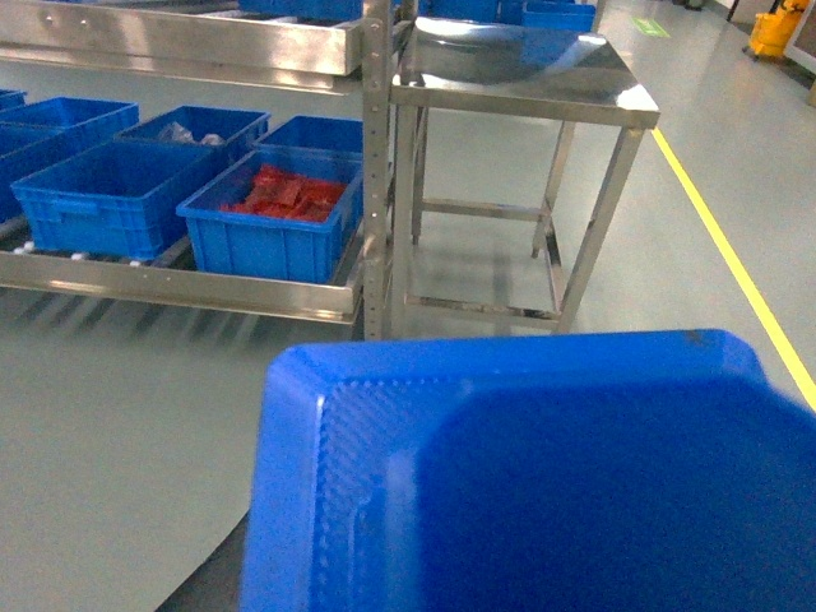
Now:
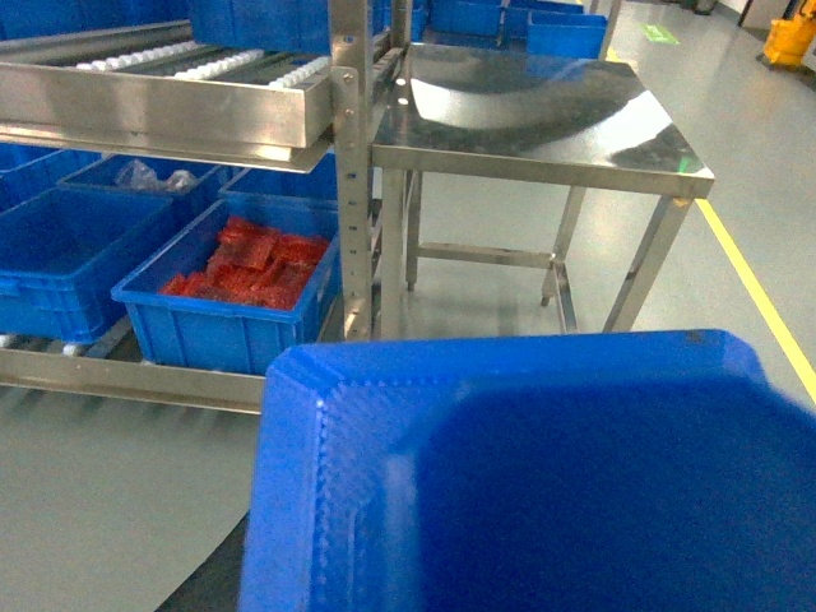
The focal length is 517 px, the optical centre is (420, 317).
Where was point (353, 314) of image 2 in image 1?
[373, 234]
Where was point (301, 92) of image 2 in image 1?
[343, 31]
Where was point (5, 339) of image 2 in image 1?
[81, 256]
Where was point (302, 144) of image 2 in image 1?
[342, 73]
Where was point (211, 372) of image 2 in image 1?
[254, 279]
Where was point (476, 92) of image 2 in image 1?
[473, 52]
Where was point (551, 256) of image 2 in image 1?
[540, 210]
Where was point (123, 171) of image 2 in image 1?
[162, 132]
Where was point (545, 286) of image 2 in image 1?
[535, 238]
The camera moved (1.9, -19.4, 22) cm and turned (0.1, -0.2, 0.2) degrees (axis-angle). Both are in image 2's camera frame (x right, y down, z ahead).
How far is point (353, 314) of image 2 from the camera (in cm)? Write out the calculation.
Same point in image 1: (373, 234)
Lens distortion: small
With the camera's turn undone = (373, 234) rotated by (-0.1, 0.2, -0.2) degrees = (375, 235)
Shift in y = 235 - 314 = -79 px
Pixels from centre = 235 - 317 = -82 px
Depth = (focal length × move down - pixels from centre × move ahead) / shift = (517 × (-19.4) - (-82) × 22) / (-79) = (-10029.8 - (-1804)) / (-79) = -8225.8 / (-79) = 104.1 cm
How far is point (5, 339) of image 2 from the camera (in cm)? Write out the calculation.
Same point in image 1: (81, 256)
Lens distortion: small
With the camera's turn undone = (81, 256) rotated by (-0.1, 0.2, -0.2) degrees = (83, 258)
Shift in y = 258 - 339 = -81 px
Pixels from centre = 258 - 317 = -59 px
Depth = (focal length × move down - pixels from centre × move ahead) / shift = (517 × (-19.4) - (-59) × 22) / (-81) = (-10029.8 - (-1298)) / (-81) = -8731.8 / (-81) = 107.8 cm
